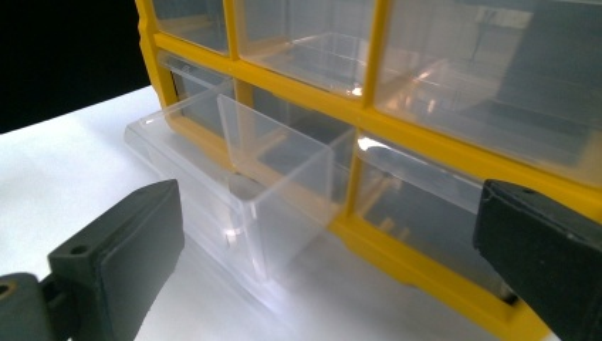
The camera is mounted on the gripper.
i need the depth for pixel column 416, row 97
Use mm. It's roughly 168 mm from the lens.
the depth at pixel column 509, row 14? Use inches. That's 5 in.
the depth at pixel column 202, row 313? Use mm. Roughly 209 mm.
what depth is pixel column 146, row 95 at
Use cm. I'd estimate 47 cm.
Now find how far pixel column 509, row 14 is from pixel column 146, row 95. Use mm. ~471 mm
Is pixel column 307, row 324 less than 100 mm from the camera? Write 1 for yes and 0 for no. 0
